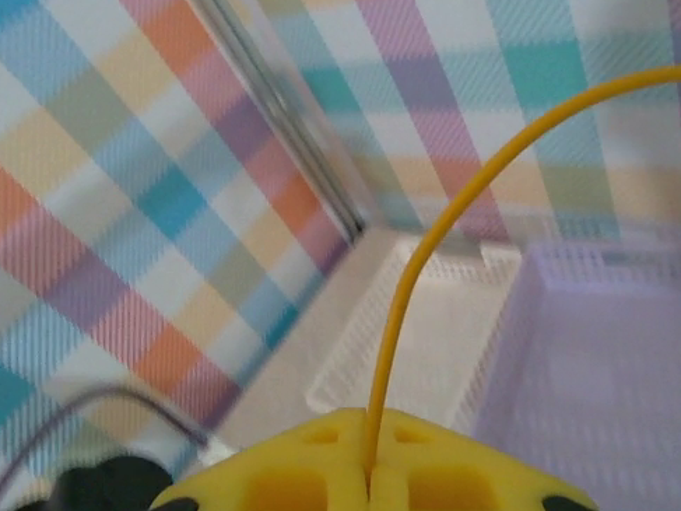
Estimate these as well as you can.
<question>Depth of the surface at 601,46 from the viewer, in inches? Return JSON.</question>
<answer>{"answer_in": 21.1}</answer>
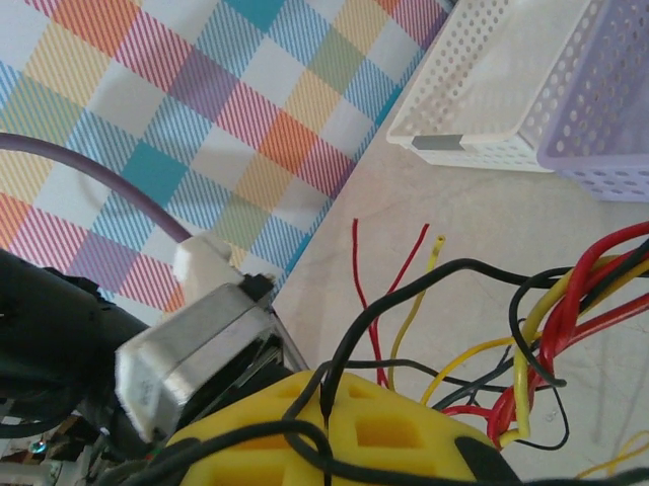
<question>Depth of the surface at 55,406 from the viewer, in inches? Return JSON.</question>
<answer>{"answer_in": 7.3}</answer>
